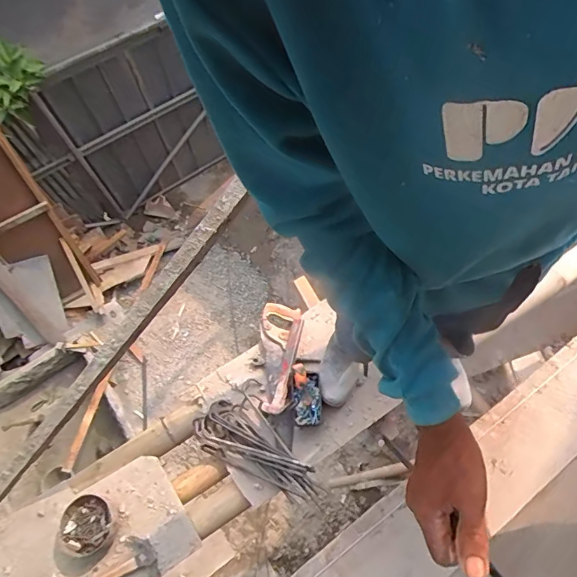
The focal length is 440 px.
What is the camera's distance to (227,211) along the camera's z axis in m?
0.829

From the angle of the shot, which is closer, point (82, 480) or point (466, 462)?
point (466, 462)

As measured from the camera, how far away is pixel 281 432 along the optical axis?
1.172 metres

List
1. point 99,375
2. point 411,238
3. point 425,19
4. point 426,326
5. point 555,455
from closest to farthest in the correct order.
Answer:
point 425,19 < point 411,238 < point 426,326 < point 555,455 < point 99,375

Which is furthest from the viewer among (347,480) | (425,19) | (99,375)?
(347,480)

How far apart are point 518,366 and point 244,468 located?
1.443m

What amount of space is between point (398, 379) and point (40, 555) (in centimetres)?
113.5

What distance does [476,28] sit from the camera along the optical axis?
6.87 inches

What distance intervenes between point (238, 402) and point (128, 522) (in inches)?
15.56

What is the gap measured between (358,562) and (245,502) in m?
0.759

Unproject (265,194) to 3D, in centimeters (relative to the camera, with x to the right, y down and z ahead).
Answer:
(-1.7, -7.1, 33.2)

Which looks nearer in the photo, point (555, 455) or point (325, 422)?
point (555, 455)

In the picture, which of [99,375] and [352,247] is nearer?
[352,247]

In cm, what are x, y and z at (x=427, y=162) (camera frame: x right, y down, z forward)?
(8.4, -7.6, 26.6)

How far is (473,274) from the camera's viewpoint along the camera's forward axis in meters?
0.409

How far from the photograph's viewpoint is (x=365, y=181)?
28.3 cm

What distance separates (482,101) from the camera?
0.682 feet

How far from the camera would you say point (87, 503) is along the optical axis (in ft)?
3.590

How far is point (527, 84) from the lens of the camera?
7.70 inches

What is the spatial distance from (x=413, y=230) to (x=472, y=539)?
248 mm

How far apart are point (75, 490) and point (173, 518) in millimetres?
262

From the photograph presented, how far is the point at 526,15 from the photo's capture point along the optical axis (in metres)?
0.166

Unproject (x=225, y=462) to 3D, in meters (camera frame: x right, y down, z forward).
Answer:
(-0.170, 0.473, 1.198)
